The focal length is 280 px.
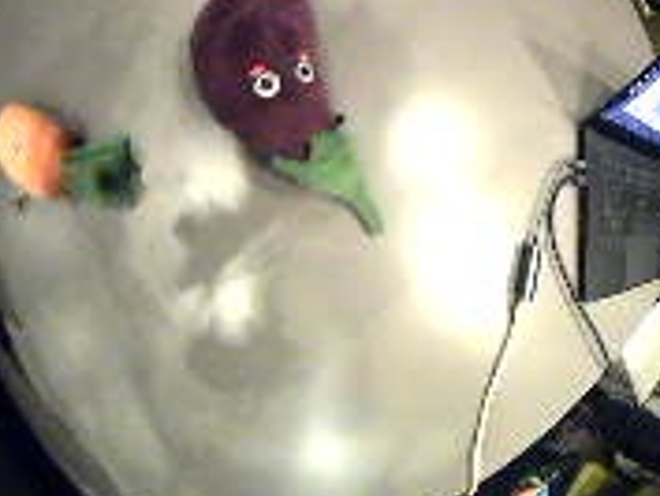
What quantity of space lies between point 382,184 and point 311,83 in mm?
107

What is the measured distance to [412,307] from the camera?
0.252 m

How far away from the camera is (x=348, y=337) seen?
249 millimetres

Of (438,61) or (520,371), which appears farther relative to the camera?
(520,371)

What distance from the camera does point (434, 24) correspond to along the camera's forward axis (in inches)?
8.67

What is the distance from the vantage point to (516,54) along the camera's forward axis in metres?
0.231

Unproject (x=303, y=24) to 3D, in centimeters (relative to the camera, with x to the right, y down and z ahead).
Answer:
(-3.0, -13.7, 15.1)

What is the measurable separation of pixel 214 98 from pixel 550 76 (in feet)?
1.272

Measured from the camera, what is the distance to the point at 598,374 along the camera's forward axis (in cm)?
29.7

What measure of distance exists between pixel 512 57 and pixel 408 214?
241mm

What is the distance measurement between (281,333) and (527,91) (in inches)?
14.43

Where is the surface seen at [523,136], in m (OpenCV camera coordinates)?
(0.213, -0.117, 0.244)

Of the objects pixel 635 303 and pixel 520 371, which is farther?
pixel 635 303

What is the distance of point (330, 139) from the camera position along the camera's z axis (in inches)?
6.97

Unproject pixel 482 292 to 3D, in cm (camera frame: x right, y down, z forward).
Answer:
(14.4, 5.3, 25.8)

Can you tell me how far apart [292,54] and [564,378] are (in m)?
0.458

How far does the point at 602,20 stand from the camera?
0.232 meters

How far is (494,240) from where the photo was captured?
25.3 cm

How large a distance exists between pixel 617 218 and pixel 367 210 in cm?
35.8

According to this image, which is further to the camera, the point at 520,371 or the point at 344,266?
the point at 520,371

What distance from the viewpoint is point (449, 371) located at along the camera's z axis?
26.3cm
